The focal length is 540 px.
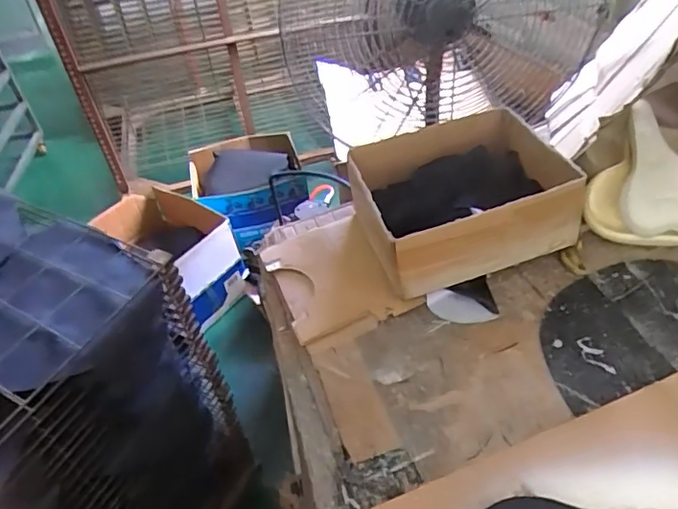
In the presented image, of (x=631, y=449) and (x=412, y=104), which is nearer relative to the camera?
(x=631, y=449)

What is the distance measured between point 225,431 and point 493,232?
2.665 ft

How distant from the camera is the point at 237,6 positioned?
8.705 ft

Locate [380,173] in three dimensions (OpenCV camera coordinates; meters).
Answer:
(0.081, -0.157, 1.049)

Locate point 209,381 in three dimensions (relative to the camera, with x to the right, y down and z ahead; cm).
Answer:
(-27.5, 26.9, 114.9)

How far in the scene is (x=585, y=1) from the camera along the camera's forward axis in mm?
1120

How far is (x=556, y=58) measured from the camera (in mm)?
1225

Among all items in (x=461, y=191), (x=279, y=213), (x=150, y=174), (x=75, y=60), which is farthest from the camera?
(x=150, y=174)

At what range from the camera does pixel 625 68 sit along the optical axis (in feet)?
3.433

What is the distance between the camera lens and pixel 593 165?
3.246ft

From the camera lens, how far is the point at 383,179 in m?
1.062

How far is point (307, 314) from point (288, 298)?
0.067 metres

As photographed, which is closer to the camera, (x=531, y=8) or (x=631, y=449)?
(x=631, y=449)

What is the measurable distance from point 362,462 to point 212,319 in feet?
4.824

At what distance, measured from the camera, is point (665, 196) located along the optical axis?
2.792ft

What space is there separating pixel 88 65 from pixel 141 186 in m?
0.585

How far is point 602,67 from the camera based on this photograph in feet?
3.718

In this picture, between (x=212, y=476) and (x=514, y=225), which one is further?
(x=212, y=476)

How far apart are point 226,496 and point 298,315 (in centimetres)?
64.8

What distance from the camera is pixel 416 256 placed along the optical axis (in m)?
0.804

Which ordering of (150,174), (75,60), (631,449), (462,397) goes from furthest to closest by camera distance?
(150,174) → (75,60) → (462,397) → (631,449)

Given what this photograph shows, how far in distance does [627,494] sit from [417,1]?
0.886 meters

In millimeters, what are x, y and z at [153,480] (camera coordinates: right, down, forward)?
(-363, 444, 1063)
